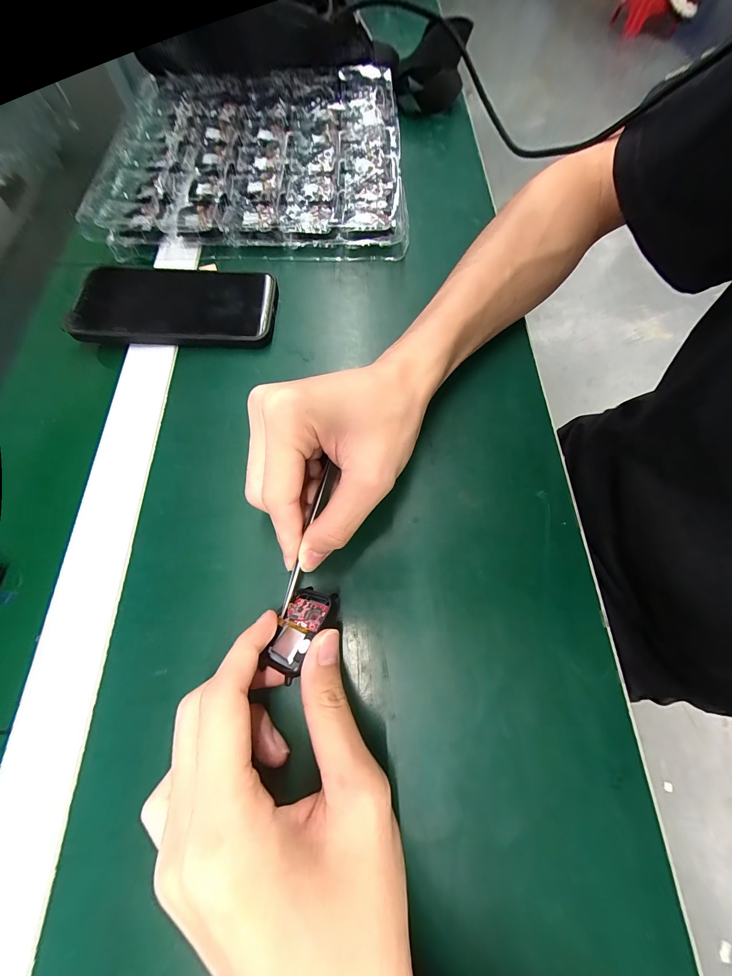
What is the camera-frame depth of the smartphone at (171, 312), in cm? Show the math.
Opposite edges: (74, 304), (276, 312)
Real span parallel to the image plane: about 17.2 cm
Span in pixels = sqrt((276 - 74)^2 + (312 - 304)^2) = 202 px
Focal length: about 320 px
Depth = focal length * real span / span in pixels = 320 * 17.2 / 202 = 27.2 cm
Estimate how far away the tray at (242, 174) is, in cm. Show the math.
Opposite edges: (76, 212), (408, 221)
Real span parallel to the image plane: about 35.2 cm
Span in pixels = sqrt((408 - 76)^2 + (221 - 212)^2) = 332 px
Depth = focal length * real span / span in pixels = 320 * 35.2 / 332 = 33.9 cm
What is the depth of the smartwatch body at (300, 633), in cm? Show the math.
Opposite edges: (336, 594), (285, 684)
Real span parallel to the image plane: about 5.8 cm
Span in pixels = sqrt((336 - 285)^2 + (684 - 594)^2) = 103 px
Depth = focal length * real span / span in pixels = 320 * 5.8 / 103 = 18.0 cm
